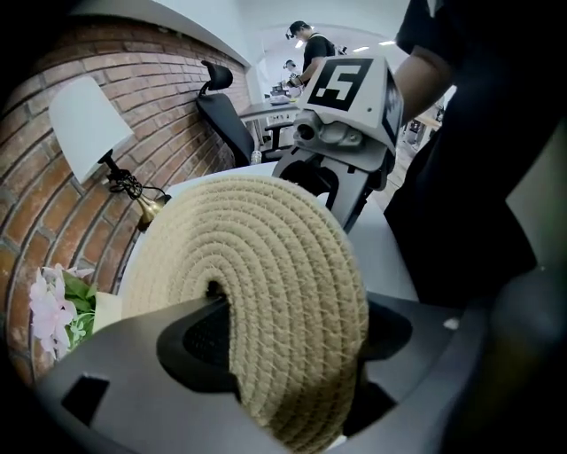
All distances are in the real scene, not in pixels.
The segment joining the spot at pixel column 291, row 252 and the spot at pixel column 209, row 160 has a length of 874 mm.
The spot at pixel column 229, row 222 and the spot at pixel column 185, row 168 sit about 635 mm from each other.
The depth at the spot at pixel column 258, row 262 is 91 mm.
From the viewpoint of this photo, the spot at pixel column 209, row 160 is 698 mm away.
Looking through the camera, the spot at pixel column 194, row 271 is about 94 mm away.
